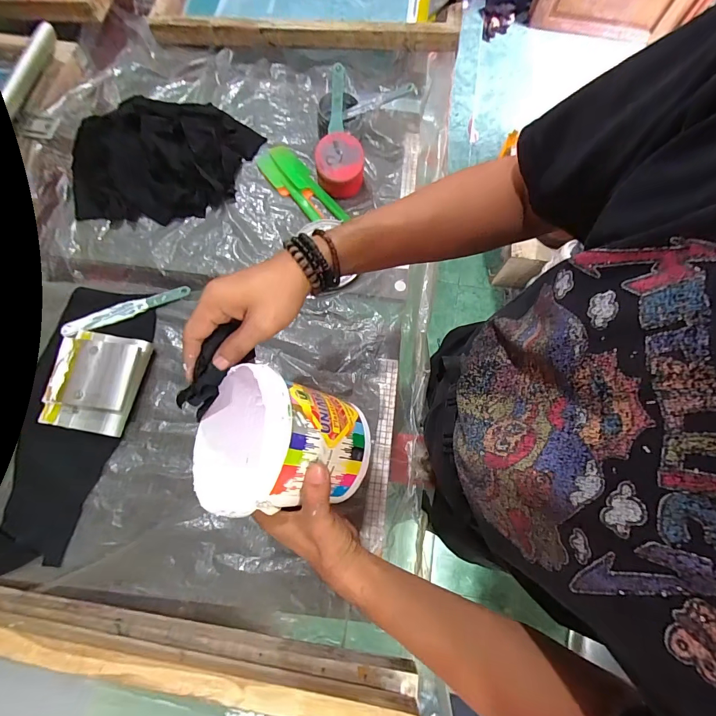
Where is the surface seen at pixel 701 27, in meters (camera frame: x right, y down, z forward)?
(0.205, -0.197, 0.218)

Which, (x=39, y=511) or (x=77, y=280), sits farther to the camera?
(x=77, y=280)

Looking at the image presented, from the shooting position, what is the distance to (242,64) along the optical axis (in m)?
0.850

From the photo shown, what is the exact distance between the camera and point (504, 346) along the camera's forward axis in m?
0.341

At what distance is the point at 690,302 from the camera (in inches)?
6.85

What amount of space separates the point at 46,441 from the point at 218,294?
1.518ft

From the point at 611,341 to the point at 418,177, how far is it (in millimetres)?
638

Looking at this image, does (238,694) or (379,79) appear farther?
(379,79)

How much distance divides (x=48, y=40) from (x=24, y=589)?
0.973 metres

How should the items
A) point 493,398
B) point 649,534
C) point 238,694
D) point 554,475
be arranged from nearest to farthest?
point 649,534 → point 554,475 → point 493,398 → point 238,694

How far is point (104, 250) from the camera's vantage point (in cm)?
68.0

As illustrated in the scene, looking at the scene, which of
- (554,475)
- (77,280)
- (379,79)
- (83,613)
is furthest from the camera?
(379,79)

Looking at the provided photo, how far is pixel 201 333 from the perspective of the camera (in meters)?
0.329

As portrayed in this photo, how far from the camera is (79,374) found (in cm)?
56.3

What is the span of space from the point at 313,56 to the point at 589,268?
35.63 inches

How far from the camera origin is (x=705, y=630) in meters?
0.152

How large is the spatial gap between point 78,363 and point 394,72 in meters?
0.891

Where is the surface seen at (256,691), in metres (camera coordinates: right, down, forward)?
(-0.111, 0.364, 0.399)

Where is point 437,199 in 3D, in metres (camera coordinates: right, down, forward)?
(0.079, -0.158, 0.364)

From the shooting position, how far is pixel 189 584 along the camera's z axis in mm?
511

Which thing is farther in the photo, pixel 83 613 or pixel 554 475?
pixel 83 613

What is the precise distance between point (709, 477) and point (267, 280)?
314mm

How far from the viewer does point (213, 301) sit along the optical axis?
12.63 inches
